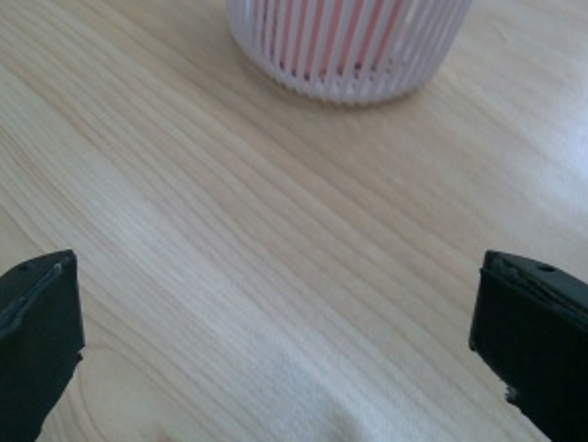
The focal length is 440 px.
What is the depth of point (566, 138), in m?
0.216
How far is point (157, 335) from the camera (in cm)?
15.7
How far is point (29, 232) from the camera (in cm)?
17.9
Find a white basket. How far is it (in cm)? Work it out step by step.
Pixel: (313, 41)
Edge pixels: (246, 51), (447, 51)
Apparent size = 447 - 246 = 201 px
Real size: about 9.6 cm
Depth = focal length * real size / apparent size = 440 * 9.6 / 201 = 21.0 cm
